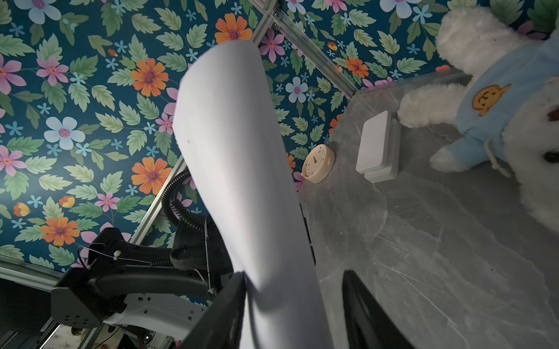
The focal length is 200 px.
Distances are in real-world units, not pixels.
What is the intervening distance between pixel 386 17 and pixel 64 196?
3.219ft

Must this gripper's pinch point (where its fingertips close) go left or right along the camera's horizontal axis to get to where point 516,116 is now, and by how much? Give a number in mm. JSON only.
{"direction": "right", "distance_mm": 235}

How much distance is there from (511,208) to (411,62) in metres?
0.397

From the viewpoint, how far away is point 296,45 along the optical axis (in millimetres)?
682

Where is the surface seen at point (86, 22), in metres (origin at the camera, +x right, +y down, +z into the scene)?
(-0.538, -0.364, 0.519)

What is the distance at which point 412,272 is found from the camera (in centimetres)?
30.1

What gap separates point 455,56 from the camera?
309mm

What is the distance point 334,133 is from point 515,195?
50.0 centimetres

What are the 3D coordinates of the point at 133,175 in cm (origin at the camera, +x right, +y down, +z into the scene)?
(-49.7, 1.6, 62.5)

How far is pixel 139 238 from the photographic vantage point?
648mm

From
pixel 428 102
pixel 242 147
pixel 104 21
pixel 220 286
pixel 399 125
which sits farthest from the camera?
pixel 104 21

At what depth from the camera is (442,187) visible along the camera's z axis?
12.81 inches

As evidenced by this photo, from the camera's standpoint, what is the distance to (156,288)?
28.0 centimetres

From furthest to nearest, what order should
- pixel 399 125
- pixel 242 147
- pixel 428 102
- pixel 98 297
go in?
1. pixel 399 125
2. pixel 428 102
3. pixel 98 297
4. pixel 242 147

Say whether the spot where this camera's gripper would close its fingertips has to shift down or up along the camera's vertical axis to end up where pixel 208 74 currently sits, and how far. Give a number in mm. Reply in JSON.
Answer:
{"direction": "up", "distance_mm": 86}

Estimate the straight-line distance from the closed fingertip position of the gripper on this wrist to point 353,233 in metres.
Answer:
0.373

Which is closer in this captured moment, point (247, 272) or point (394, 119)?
point (247, 272)

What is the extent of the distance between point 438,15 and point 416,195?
1.059 ft

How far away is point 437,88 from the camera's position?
0.340 metres

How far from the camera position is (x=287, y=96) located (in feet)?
2.380

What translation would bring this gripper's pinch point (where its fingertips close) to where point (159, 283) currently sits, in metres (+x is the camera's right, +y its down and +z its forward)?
(-0.183, 0.100, 0.182)

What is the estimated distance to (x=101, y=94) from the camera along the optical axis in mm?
559

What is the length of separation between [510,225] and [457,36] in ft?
0.863

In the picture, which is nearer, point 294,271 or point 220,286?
point 294,271

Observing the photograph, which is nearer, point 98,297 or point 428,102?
point 98,297

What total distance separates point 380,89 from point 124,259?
71.0 cm

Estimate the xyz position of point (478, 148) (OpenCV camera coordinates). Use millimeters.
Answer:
(258, -27, 264)
